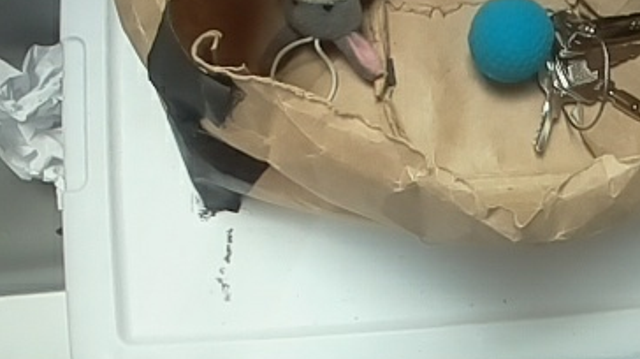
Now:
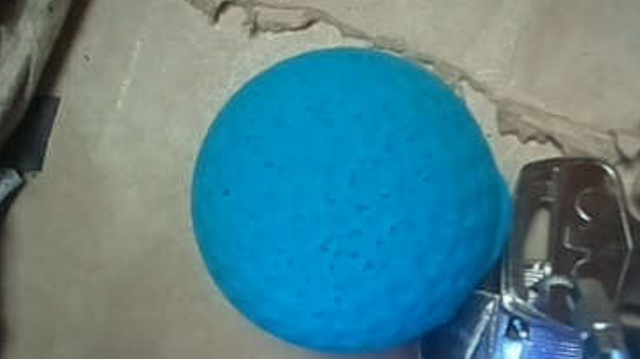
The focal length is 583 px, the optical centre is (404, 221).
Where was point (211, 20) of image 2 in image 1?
[429, 16]
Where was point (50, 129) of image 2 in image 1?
[393, 69]
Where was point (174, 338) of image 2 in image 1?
[464, 115]
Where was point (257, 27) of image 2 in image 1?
[444, 13]
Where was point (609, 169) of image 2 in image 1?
[569, 11]
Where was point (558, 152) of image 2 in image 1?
[552, 13]
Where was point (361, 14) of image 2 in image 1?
out of view
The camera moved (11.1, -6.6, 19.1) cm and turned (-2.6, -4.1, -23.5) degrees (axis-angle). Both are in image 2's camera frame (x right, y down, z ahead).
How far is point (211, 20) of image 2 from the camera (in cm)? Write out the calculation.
In image 1: (429, 16)
Lens distortion: small
Corrected for the turn = (429, 16) rotated by (2.6, 4.1, 23.5) degrees = (558, 21)
Shift in x = 558 - 211 = 347 px
Pixels from centre = 558 - 404 = 154 px
Depth = (focal length * move right - pixels from centre * move ahead) / shift = (583 * 11.1 - 154 * 19.1) / 347 = (6471.3 - 2941.4) / 347 = 3529.9 / 347 = 10.2 cm
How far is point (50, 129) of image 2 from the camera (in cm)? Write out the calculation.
In image 1: (393, 69)
Lens distortion: too large to triangulate
Depth ≈ 9.9 cm
